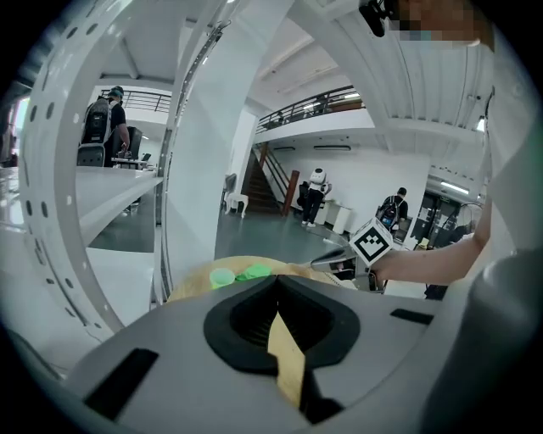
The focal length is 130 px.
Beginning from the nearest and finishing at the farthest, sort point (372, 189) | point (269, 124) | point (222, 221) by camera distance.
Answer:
point (222, 221) → point (372, 189) → point (269, 124)

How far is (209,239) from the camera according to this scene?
0.544 meters

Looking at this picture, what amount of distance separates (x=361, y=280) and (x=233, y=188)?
103.68 inches

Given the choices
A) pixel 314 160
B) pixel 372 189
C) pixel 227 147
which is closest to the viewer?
pixel 227 147

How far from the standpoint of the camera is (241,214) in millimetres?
2679

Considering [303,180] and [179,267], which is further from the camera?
[303,180]

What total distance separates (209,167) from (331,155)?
4.076 meters

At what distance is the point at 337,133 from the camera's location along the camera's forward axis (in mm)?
2524

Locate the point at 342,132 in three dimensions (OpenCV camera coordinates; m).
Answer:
(1.574, -1.843, 2.391)

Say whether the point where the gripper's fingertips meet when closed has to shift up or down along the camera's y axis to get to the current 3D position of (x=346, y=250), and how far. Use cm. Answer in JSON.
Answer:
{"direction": "down", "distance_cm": 3.5}

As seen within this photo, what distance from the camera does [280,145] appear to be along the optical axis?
4952 mm

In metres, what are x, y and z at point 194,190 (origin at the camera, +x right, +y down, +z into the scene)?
(-0.299, -0.092, 0.446)

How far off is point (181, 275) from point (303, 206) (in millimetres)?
3723

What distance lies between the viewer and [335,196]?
3.532 m

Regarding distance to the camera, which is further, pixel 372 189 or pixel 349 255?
pixel 372 189

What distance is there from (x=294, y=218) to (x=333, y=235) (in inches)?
44.62

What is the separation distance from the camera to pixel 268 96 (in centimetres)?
476.1

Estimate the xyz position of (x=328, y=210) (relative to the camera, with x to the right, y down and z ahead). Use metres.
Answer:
(1.672, -0.106, 3.621)

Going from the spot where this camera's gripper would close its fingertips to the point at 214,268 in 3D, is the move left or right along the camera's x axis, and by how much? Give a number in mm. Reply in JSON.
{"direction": "left", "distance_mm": 240}

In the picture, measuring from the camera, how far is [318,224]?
138.64 inches

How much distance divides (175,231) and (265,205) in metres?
3.072

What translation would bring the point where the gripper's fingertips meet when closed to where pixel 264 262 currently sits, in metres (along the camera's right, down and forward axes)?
(-0.047, 0.179, 0.484)

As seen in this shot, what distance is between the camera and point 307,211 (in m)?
3.239

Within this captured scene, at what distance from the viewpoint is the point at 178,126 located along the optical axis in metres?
0.335

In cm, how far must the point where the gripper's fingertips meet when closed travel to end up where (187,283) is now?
41.8

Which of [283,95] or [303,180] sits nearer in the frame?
[303,180]

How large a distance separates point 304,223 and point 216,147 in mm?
3047
